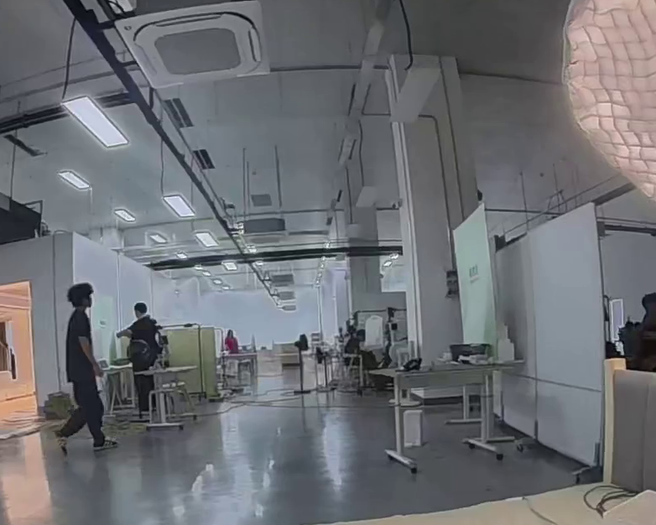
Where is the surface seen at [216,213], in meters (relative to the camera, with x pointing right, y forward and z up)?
(-1.843, 7.894, 0.864)

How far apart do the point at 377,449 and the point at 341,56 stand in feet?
17.32

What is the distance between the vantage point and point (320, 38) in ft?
20.03

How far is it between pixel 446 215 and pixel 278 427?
3689 mm

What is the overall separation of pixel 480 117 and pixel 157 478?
6952 millimetres

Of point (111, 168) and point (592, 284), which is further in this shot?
point (111, 168)

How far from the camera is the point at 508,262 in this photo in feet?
14.42

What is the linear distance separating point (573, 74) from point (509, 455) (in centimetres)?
303.3

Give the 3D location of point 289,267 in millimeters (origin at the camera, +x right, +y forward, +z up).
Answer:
(-611, 7722, -67)

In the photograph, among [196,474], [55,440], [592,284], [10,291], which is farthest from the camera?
[10,291]

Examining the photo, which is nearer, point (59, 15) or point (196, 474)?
point (196, 474)

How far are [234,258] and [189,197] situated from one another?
1.39m

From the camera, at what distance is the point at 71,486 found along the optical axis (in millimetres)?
3071

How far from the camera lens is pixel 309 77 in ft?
22.95

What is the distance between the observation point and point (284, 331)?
7.48 meters

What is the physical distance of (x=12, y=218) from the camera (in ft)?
20.59

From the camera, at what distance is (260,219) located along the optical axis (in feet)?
26.77

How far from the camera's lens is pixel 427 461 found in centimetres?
343.8

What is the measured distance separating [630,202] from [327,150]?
17.946ft

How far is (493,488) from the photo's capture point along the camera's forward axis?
104.01 inches

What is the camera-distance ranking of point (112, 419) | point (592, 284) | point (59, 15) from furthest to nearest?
point (112, 419), point (59, 15), point (592, 284)

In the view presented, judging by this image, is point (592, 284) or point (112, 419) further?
point (112, 419)

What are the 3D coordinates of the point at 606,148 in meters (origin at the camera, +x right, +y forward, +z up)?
(0.867, 1.348, 0.405)
